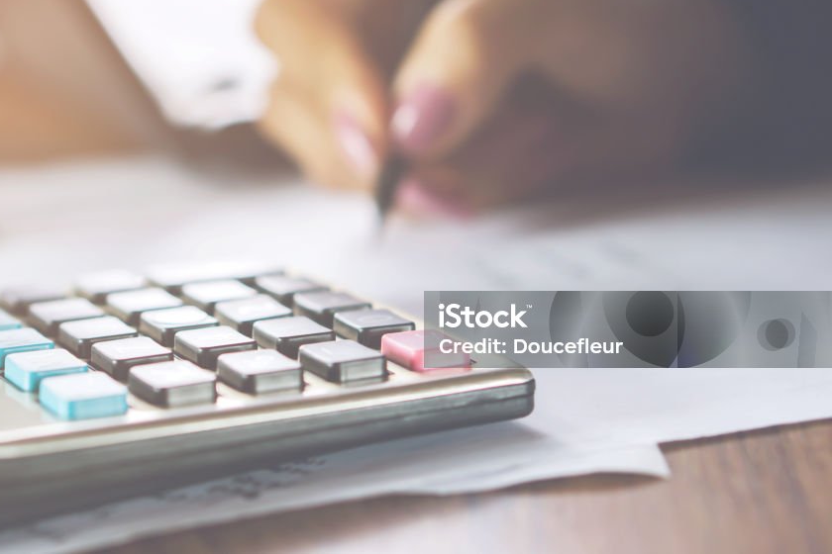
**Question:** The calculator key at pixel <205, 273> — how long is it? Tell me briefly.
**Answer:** 2.8 centimeters, roughly.

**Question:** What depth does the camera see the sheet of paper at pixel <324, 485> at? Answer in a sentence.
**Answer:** I'd say 26.8 centimeters.

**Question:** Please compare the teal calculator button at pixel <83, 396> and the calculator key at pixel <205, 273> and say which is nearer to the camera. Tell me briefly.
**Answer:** The teal calculator button, I think.

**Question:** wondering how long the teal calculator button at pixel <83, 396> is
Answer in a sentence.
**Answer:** I'd put the teal calculator button at pixel <83, 396> at 1.4 centimeters.

